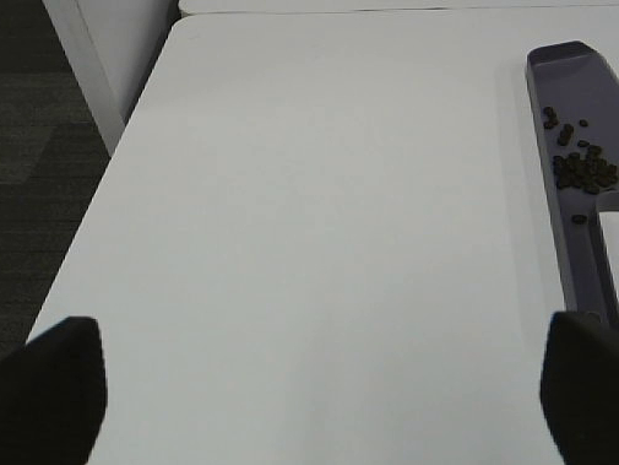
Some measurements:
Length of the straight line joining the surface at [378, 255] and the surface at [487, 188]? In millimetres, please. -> 115mm
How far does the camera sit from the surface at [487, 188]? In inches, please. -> 19.6in
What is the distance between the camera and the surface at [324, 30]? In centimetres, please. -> 66.6cm
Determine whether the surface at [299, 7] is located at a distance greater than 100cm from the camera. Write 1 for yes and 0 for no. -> 0
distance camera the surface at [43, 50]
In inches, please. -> 86.1in
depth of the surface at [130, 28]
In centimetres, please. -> 64.0cm
